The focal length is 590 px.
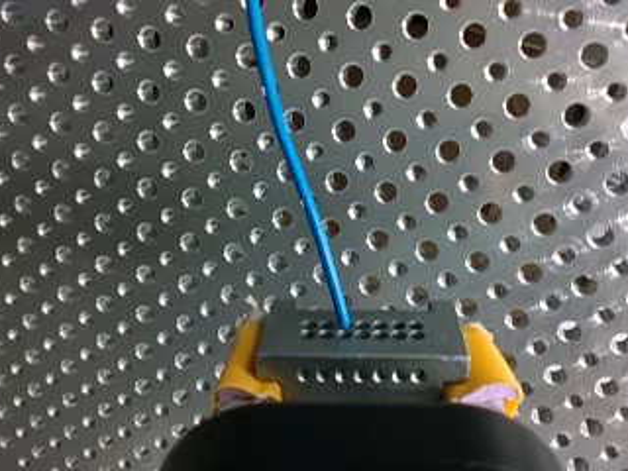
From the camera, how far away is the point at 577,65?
7.41 inches

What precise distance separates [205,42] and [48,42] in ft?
0.207

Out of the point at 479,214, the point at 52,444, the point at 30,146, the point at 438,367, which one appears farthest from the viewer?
the point at 52,444

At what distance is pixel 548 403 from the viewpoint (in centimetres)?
23.3

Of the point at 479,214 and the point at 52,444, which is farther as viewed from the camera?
the point at 52,444

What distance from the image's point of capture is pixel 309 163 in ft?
0.744

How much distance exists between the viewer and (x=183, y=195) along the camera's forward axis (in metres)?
0.244

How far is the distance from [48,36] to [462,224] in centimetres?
17.4

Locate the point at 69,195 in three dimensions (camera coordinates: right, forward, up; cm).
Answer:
(-10.2, 25.8, 1.7)

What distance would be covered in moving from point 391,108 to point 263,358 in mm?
128

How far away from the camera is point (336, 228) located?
23.9 centimetres

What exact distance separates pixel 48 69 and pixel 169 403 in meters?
0.154

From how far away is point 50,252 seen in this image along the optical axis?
0.271 meters

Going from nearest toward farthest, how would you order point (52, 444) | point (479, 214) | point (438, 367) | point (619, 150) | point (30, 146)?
point (438, 367) < point (619, 150) < point (479, 214) < point (30, 146) < point (52, 444)

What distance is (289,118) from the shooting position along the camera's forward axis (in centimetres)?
23.2

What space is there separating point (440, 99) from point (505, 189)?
4.0cm

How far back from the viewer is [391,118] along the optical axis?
8.33 inches

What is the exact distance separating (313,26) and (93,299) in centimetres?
15.6

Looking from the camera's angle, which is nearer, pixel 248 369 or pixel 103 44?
pixel 248 369

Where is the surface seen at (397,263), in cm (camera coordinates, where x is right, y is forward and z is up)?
(3.4, 23.5, -1.1)

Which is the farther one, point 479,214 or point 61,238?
point 61,238

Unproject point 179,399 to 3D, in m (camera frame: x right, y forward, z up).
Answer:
(-0.063, 0.282, -0.077)

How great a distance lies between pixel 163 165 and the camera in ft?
0.792
